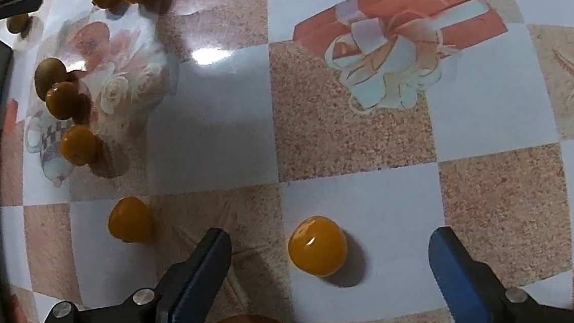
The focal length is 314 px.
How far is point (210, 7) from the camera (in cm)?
14.6
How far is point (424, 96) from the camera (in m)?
0.13
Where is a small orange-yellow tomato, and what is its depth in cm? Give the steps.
Position in the image: (317, 245)
Edge pixels: (295, 229), (343, 265)
Span in pixels = √((343 − 295)² + (265 − 229)²) = 60 px
Real span ≈ 2.2 cm
Distance = focal length × real span ÷ span in pixels = 314 × 2.2 ÷ 60 = 11.5 cm
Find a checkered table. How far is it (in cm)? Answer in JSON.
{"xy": [489, 120], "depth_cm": 12.6}
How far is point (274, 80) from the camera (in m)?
0.14
